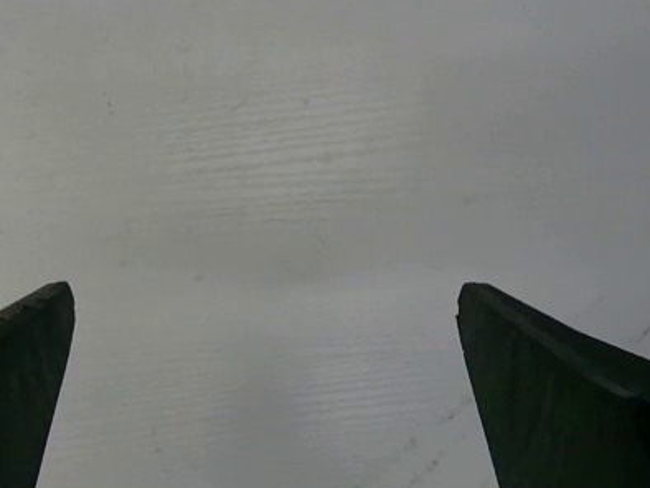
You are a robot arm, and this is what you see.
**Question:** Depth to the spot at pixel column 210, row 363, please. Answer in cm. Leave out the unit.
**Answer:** 32.2

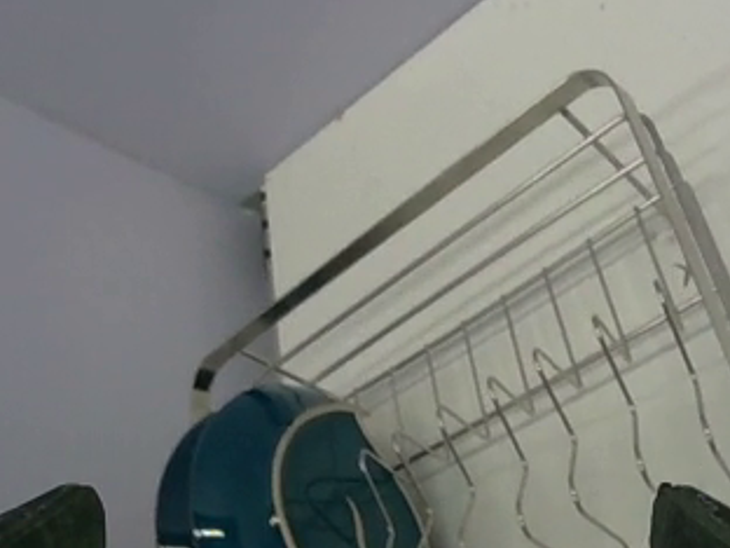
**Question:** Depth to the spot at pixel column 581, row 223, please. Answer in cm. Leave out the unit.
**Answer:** 51.6

